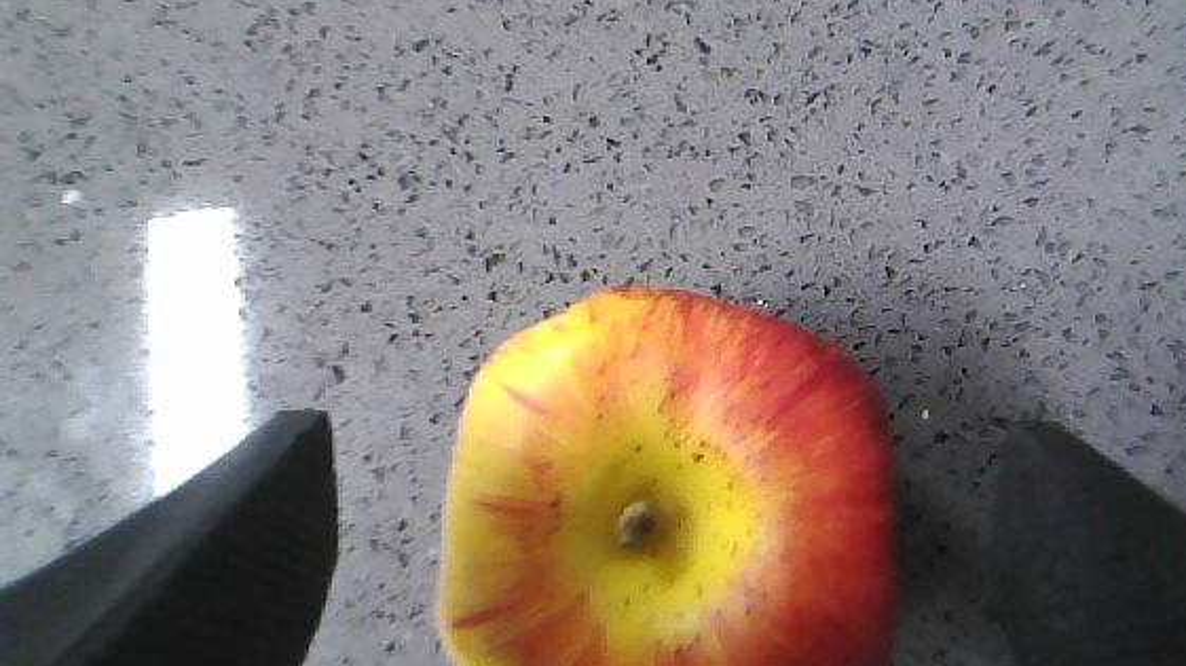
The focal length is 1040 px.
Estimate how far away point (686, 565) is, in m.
0.13
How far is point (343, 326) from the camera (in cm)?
20.3
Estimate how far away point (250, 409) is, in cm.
20.2
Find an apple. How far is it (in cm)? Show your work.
Pixel: (669, 586)
Edges: (444, 514), (894, 546)
Apparent size = √((894 − 444)² + (546 − 514)²) = 451 px
Real size ≈ 5.7 cm
Depth = focal length × real size / apparent size = 1040 × 5.7 / 451 = 13.1 cm
